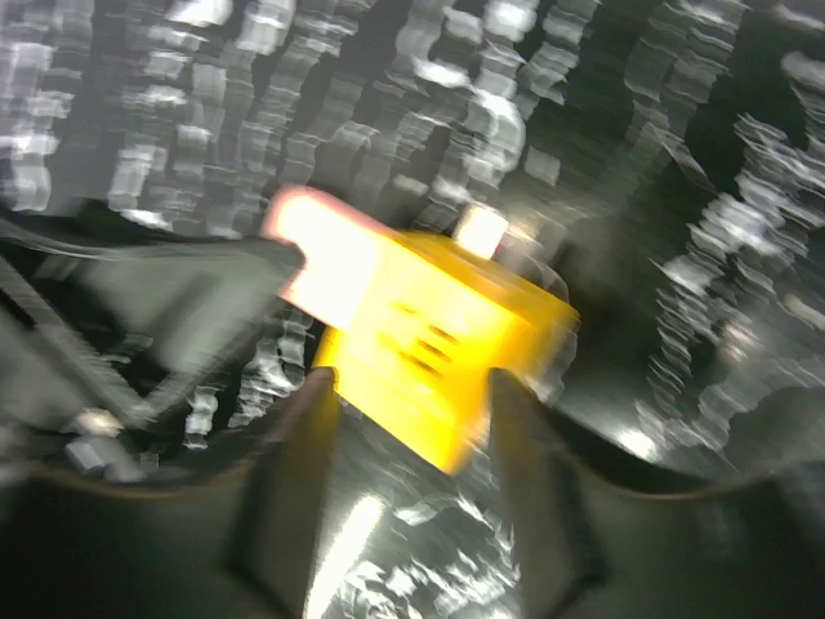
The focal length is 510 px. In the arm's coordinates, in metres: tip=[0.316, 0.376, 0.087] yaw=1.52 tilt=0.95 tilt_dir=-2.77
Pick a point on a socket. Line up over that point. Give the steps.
Socket: at (438, 338)
Going straight down, the gripper lands at: (424, 377)
Offset right in the picture ≈ 0.005 m
Offset up in the picture ≈ 0.012 m
Picture right, in the arm's axes = (cos(yaw), sin(yaw)) = (cos(1.52), sin(1.52)) = (0.051, 0.999)
Picture up, in the arm's axes = (-sin(yaw), cos(yaw)) = (-0.999, 0.051)
Move = offset right × picture right + offset up × picture up = 0.005 × (0.051, 0.999) + 0.012 × (-0.999, 0.051) = (-0.012, 0.006) m
Goal = tip + move = (0.316, 0.376) + (-0.012, 0.006) = (0.304, 0.382) m
Distance to move = √((-0.012)² + 0.006²) = 0.013 m
Already lined up (within 0.02 m)? 0.013 < 0.02, so yes
